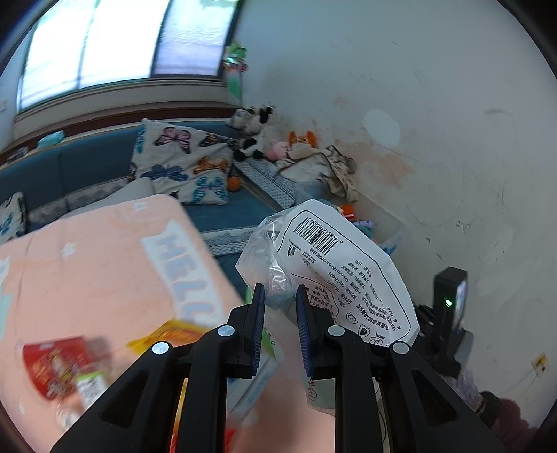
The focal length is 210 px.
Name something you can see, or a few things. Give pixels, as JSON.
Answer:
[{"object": "clear plastic bag", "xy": [334, 265]}, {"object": "red packet", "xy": [56, 362]}, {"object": "peach-covered table", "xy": [87, 272]}]

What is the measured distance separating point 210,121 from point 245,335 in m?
1.437

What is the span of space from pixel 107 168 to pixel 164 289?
3.279ft

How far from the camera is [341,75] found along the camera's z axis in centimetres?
80.9

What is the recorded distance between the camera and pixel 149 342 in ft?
0.636

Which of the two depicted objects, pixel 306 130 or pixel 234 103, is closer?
pixel 306 130

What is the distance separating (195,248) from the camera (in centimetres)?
39.1

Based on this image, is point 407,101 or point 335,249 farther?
point 407,101

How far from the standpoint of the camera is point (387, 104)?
0.705 m

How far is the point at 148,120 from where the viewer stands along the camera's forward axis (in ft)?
2.835

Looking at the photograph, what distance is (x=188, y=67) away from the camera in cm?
132.8

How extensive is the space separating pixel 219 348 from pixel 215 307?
0.259 meters

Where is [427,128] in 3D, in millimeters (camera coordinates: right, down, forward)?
(589, -429, 609)

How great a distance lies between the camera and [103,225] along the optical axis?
0.361 m

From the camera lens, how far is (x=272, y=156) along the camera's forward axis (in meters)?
1.135

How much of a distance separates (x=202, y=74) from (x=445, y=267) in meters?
2.264

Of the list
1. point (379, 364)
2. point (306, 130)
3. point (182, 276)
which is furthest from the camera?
point (306, 130)

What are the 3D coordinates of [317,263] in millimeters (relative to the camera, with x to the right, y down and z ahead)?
(23, 15, 122)
